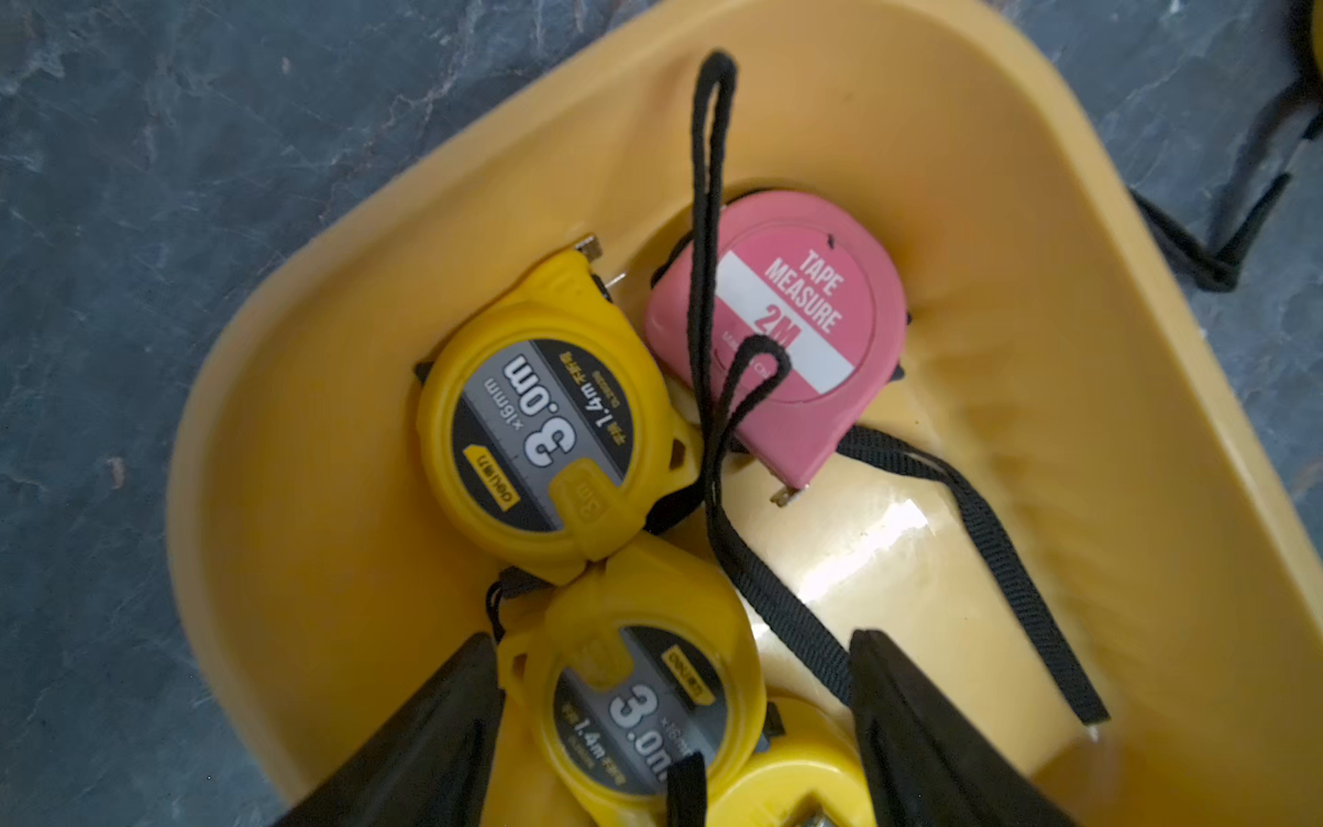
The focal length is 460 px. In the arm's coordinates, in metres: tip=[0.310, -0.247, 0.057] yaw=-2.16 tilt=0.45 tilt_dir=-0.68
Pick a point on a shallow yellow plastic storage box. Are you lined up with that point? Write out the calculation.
Shallow yellow plastic storage box: at (903, 107)
Going straight down, the gripper lands at: (666, 638)
Error right in the picture ≈ 0.044 m
Error up in the picture ≈ 0.103 m
Picture right, in the arm's axes = (cos(yaw), sin(yaw)) = (cos(-2.16), sin(-2.16)) = (-0.556, -0.831)
Picture up, in the arm's axes = (-sin(yaw), cos(yaw)) = (0.831, -0.556)
Move = error right * picture right + error up * picture up = 0.044 * (-0.556, -0.831) + 0.103 * (0.831, -0.556) = (0.061, -0.094) m
Target = tip + move = (0.310, -0.247) + (0.061, -0.094) = (0.371, -0.341) m
Distance to move = sqrt(0.061^2 + (-0.094)^2) = 0.112 m
Lined up (within 0.02 m)? 0.112 >= 0.02, so no
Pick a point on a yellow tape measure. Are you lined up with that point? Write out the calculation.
Yellow tape measure: at (558, 440)
Going straight down, the gripper lands at: (666, 638)
Error right in the picture ≈ -0.025 m
Error up in the picture ≈ 0.042 m
Picture right, in the arm's axes = (cos(yaw), sin(yaw)) = (cos(-2.16), sin(-2.16)) = (-0.556, -0.831)
Picture up, in the arm's axes = (-sin(yaw), cos(yaw)) = (0.831, -0.556)
Move = error right * picture right + error up * picture up = -0.025 * (-0.556, -0.831) + 0.042 * (0.831, -0.556) = (0.049, -0.003) m
Target = tip + move = (0.310, -0.247) + (0.049, -0.003) = (0.359, -0.250) m
Distance to move = sqrt(0.049^2 + (-0.003)^2) = 0.049 m
Lined up (within 0.02 m)? 0.049 >= 0.02, so no
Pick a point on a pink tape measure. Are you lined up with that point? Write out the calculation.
Pink tape measure: at (810, 288)
Going straight down, the gripper lands at: (666, 638)
Error right in the picture ≈ 0.034 m
Error up in the picture ≈ 0.075 m
Picture right, in the arm's axes = (cos(yaw), sin(yaw)) = (cos(-2.16), sin(-2.16)) = (-0.556, -0.831)
Picture up, in the arm's axes = (-sin(yaw), cos(yaw)) = (0.831, -0.556)
Move = error right * picture right + error up * picture up = 0.034 * (-0.556, -0.831) + 0.075 * (0.831, -0.556) = (0.043, -0.070) m
Target = tip + move = (0.310, -0.247) + (0.043, -0.070) = (0.353, -0.317) m
Distance to move = sqrt(0.043^2 + (-0.070)^2) = 0.082 m
Lined up (within 0.02 m)? 0.082 >= 0.02, so no
